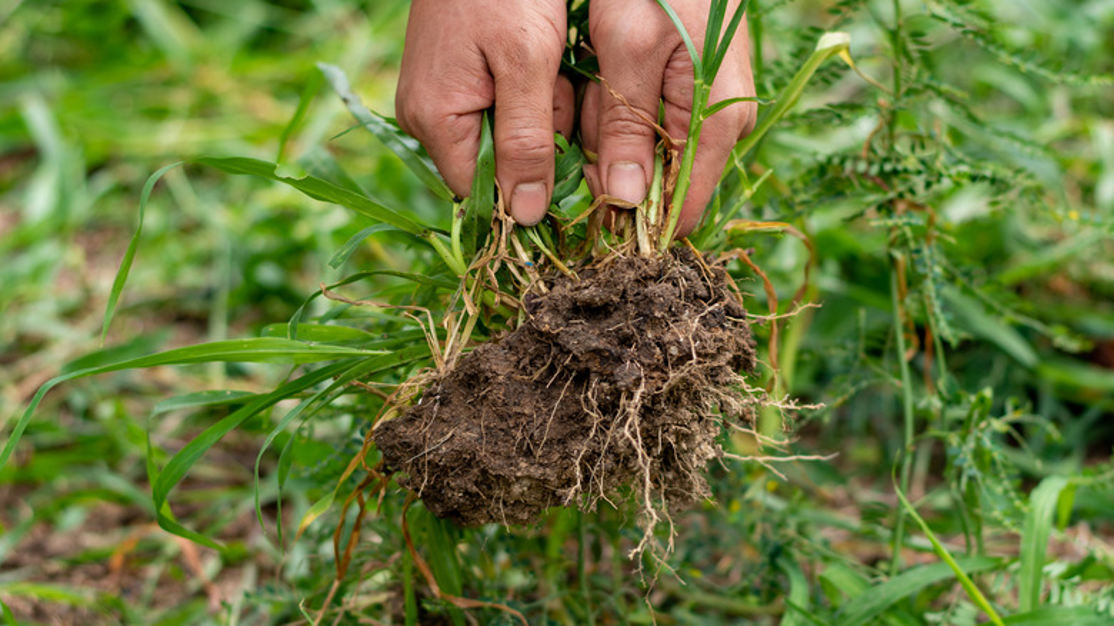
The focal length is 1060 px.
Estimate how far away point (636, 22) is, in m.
0.409
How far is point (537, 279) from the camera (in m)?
0.417
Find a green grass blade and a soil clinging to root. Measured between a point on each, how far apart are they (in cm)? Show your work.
Green grass blade: pixel (314, 189), depth ≈ 41.0 cm
Soil clinging to root: pixel (583, 398), depth ≈ 39.0 cm
Difference across the image ≈ 13.0 cm
Depth difference = 41.0 − 39.0 = 2.0 cm
Distance = √(difference across the image² + depth difference²) = √(13.0² + 2.0²) = 13.2 cm
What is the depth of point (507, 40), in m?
0.399
